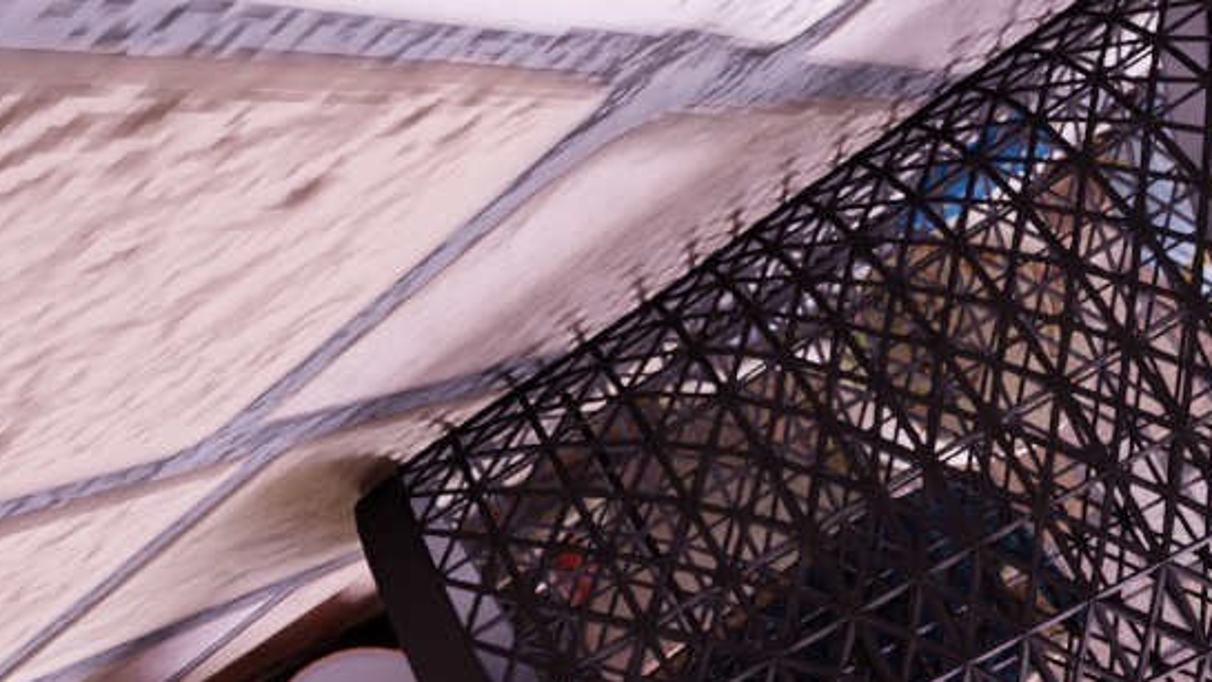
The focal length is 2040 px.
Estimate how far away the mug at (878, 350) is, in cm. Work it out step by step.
Endpoints: (631, 375), (1109, 290)
True size ~ 15.0 cm
Size in pixels = sqrt((1109 - 631)**2 + (375 - 290)**2) = 485 px
Distance = focal length * true size / size in pixels = 2040 * 15.0 / 485 = 63.1 cm
